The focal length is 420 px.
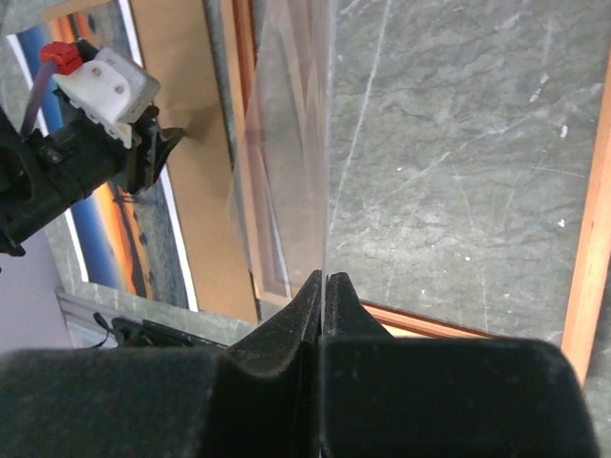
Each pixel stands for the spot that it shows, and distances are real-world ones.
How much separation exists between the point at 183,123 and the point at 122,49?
0.121 m

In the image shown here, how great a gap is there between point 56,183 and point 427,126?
0.976 ft

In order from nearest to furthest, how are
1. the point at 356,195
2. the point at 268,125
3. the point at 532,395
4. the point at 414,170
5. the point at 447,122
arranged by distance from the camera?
the point at 532,395 → the point at 447,122 → the point at 414,170 → the point at 356,195 → the point at 268,125

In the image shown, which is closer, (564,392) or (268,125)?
(564,392)

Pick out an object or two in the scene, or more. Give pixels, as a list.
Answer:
- clear glazing pane [289,143]

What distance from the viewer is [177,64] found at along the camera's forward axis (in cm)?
46.3

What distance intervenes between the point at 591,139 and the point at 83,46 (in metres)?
0.369

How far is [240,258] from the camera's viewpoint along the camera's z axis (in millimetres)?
513

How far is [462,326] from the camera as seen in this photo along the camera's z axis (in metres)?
0.364

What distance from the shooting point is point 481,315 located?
1.147ft

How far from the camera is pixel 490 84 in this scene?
289 mm

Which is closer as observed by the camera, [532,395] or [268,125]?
[532,395]

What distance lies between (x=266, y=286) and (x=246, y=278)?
0.030m

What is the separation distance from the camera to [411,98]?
0.327 m

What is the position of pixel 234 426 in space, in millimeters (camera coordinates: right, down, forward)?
(-7, 19, 40)

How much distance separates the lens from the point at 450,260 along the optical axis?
1.151 feet

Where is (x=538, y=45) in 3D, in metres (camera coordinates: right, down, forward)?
(0.158, -0.125, 0.264)

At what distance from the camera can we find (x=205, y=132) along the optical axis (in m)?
0.475
